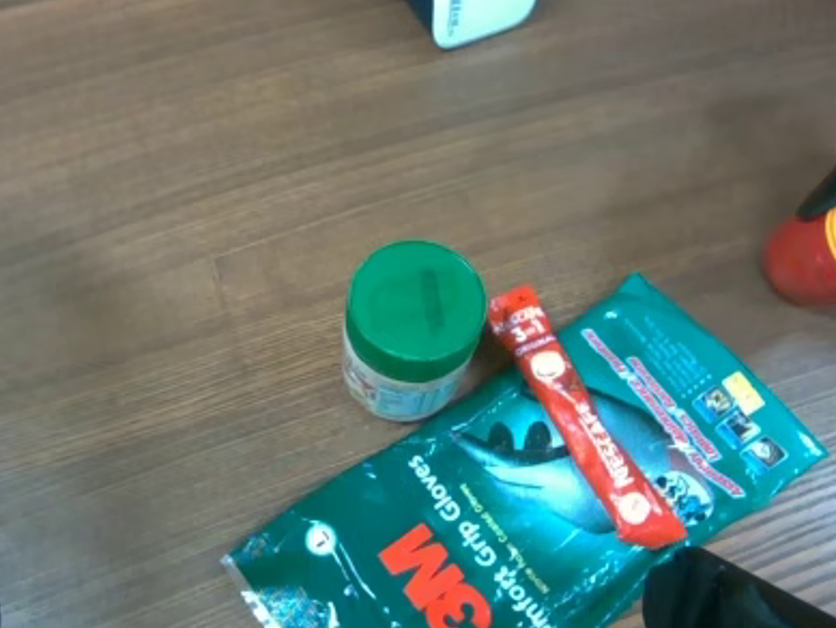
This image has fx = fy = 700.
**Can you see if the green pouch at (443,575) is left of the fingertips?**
no

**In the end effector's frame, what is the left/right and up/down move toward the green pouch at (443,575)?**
right 0.05 metres and down 0.18 metres

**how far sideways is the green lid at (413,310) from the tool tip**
right 0.04 metres

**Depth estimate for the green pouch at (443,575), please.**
about 0.33 metres

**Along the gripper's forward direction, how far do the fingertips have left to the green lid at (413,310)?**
about 0.23 metres

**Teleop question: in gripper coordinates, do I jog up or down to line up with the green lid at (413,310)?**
down

